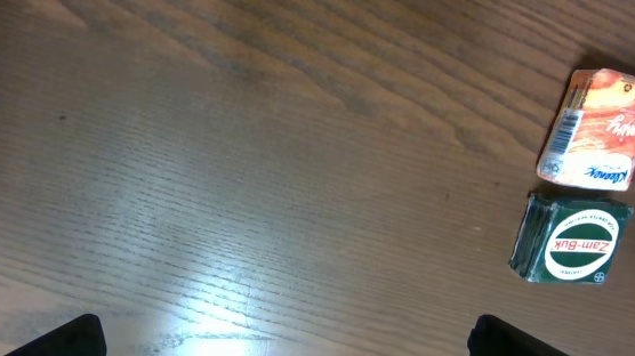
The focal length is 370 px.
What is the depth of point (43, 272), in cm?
25.9
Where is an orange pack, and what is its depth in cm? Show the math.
Position in the image: (589, 155)
Endpoints: (579, 186), (618, 71)
Size in the image = sqrt((618 - 579)^2 + (186 - 71)^2) = 121 px
True size ≈ 7.3 cm
Depth = focal length * true size / size in the image = 370 * 7.3 / 121 = 22.3 cm
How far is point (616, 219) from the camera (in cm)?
26.0
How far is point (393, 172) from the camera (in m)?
0.261
